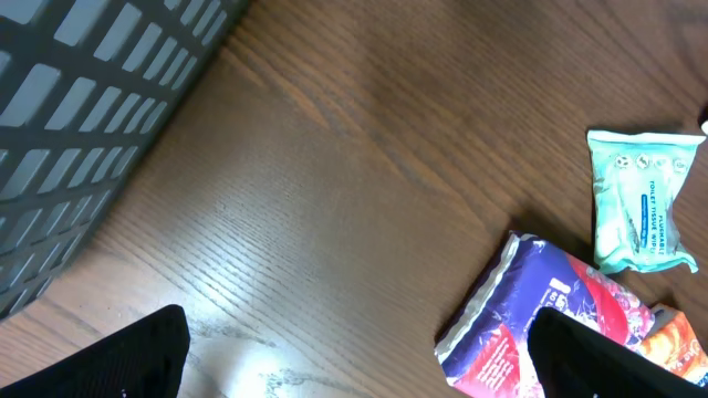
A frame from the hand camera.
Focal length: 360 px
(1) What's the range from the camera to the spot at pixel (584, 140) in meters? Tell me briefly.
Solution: 0.316 m from the camera.
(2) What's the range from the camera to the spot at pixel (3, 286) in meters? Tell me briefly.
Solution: 0.211 m from the camera.
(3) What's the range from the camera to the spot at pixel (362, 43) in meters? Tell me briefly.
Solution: 0.295 m from the camera.
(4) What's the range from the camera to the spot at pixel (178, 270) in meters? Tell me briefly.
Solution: 0.301 m from the camera.
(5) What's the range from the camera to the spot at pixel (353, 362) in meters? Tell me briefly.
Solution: 0.319 m from the camera.
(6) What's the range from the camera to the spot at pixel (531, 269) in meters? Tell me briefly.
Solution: 0.269 m from the camera.
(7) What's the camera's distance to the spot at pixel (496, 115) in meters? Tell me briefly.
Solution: It's roughly 0.308 m from the lens.
